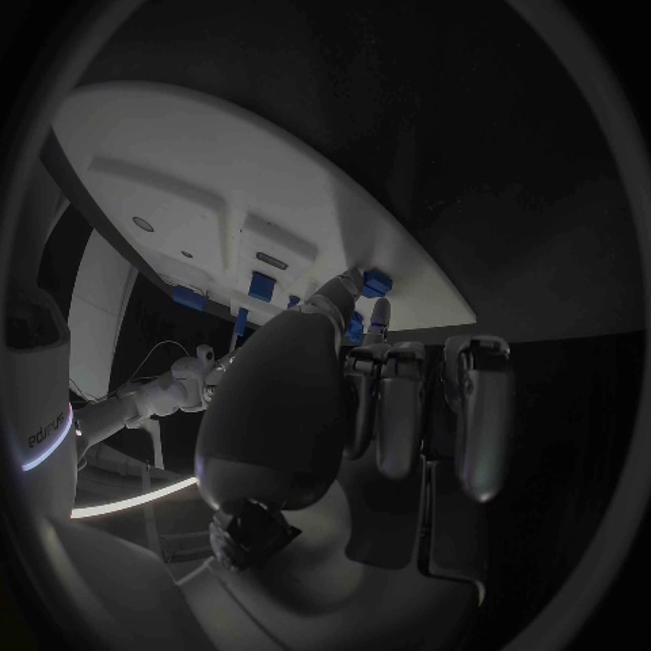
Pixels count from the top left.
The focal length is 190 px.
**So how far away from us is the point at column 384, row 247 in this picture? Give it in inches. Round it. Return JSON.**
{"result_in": 4}

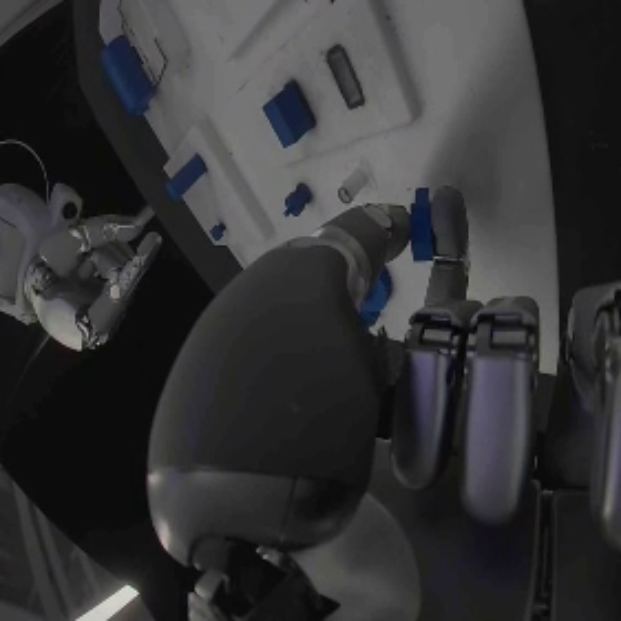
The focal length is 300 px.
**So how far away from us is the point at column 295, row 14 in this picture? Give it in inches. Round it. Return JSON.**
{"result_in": 5}

